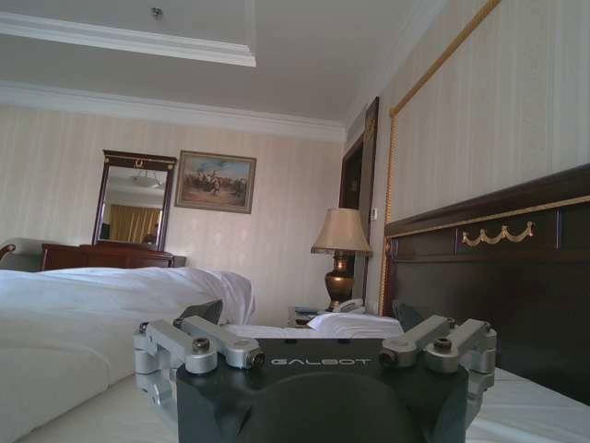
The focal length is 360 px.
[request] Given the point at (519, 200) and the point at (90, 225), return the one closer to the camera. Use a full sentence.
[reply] Between the point at (519, 200) and the point at (90, 225), the one closer to the camera is the point at (519, 200).
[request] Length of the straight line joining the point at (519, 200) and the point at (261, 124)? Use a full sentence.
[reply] The distance from the point at (519, 200) to the point at (261, 124) is 3.05 m.
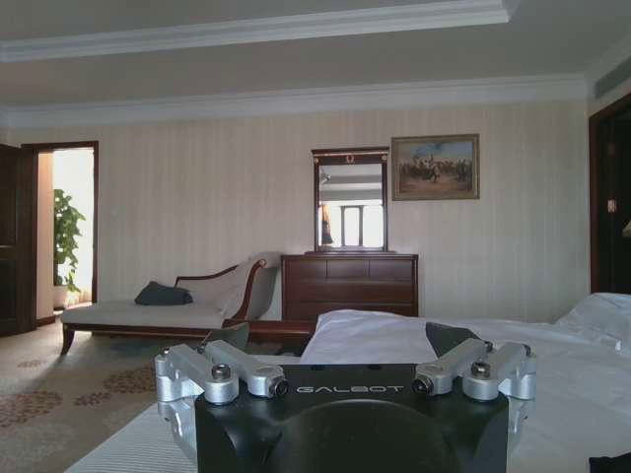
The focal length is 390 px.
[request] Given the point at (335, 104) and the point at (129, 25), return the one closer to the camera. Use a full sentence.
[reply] Between the point at (335, 104) and the point at (129, 25), the one closer to the camera is the point at (129, 25).
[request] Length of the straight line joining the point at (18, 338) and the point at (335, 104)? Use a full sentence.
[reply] The distance from the point at (18, 338) to the point at (335, 104) is 3.73 m.
